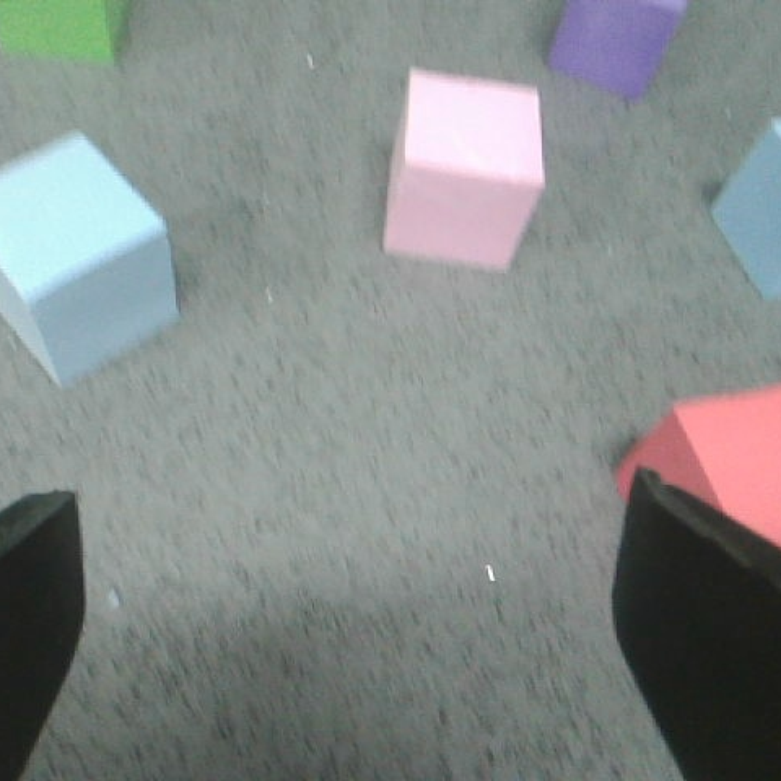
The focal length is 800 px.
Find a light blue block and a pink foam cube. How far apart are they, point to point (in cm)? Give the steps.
Light blue block: pixel (67, 248), depth ≈ 29.9 cm
Pink foam cube: pixel (765, 454), depth ≈ 28.4 cm
Difference across the image ≈ 26.3 cm
Depth difference = 29.9 - 28.4 = 1.5 cm
Distance = sqrt(difference across the image^2 + depth difference^2) = sqrt(26.3^2 + 1.5^2) = 26.3 cm
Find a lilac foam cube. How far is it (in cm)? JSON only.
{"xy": [610, 41], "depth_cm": 45.8}
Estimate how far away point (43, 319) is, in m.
0.297
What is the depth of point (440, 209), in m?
0.366
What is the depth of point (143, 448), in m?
0.324
